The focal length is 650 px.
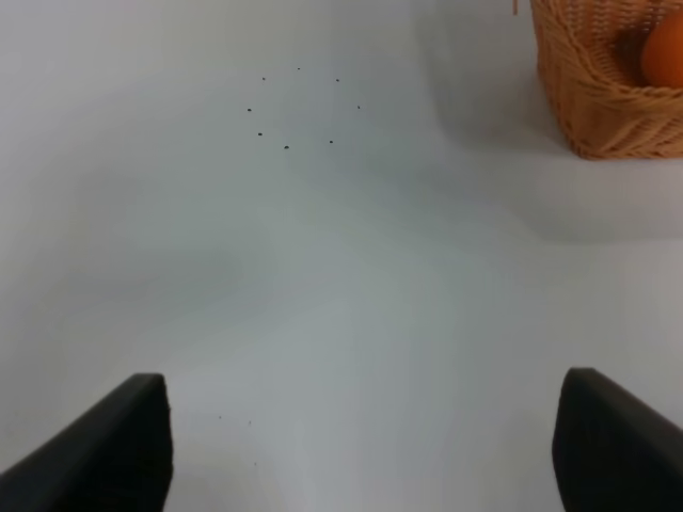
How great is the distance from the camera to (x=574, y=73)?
15.46 inches

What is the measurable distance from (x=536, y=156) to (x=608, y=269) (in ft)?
0.34

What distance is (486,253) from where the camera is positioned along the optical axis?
0.43 m

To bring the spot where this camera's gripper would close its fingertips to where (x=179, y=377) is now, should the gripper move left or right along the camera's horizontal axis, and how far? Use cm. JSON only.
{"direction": "left", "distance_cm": 10.0}

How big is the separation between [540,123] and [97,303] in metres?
0.34

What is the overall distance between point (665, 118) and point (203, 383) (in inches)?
12.56

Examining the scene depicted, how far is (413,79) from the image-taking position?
51.9 centimetres

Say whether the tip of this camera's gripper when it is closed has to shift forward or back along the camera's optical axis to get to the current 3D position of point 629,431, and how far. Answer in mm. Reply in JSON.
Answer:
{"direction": "back", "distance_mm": 27}

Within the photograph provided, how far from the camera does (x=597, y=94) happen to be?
1.273 feet

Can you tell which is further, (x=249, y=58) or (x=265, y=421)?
(x=249, y=58)

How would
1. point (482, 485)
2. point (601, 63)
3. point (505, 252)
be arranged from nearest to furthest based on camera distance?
1. point (482, 485)
2. point (505, 252)
3. point (601, 63)

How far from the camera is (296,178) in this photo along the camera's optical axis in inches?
18.10

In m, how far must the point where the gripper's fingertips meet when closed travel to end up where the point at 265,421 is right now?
0.25

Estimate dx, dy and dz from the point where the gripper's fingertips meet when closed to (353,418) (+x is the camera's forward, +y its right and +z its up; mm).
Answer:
(244, 0, -60)

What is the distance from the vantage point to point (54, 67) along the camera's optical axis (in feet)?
1.65

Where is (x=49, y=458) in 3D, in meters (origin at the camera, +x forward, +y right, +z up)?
(0.090, -0.041, -0.027)

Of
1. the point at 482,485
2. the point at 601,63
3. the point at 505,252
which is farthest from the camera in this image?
the point at 601,63

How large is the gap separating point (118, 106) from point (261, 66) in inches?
4.49

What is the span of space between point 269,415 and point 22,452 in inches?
5.17

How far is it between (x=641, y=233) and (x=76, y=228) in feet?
1.25

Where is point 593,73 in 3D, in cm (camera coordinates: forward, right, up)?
(38.0, 14.3, 10.9)

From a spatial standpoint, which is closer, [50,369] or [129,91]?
[50,369]

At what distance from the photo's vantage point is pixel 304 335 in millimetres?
394

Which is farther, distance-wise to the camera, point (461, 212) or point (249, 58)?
point (249, 58)

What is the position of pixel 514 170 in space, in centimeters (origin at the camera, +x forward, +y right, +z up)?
(47.4, 12.2, 6.6)

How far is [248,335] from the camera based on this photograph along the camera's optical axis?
392mm

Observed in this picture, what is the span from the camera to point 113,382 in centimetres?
37.3
